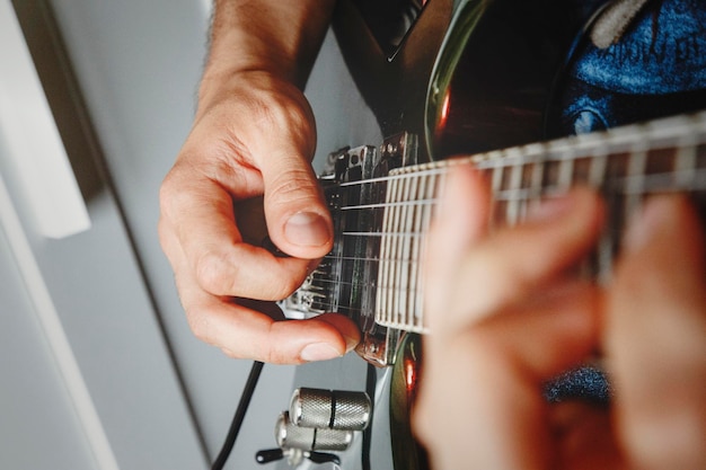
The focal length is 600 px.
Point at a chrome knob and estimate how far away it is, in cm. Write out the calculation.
Pixel: (331, 409)
Edge pixels: (290, 406), (370, 411)
Apparent size = √((370 - 290)² + (411 - 406)²) = 80 px
Real size ≈ 2.4 cm
Distance from the camera = focal length · real size / apparent size = 600 · 2.4 / 80 = 18.0 cm
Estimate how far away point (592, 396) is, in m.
0.101
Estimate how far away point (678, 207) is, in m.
0.083
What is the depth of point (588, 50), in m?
0.129
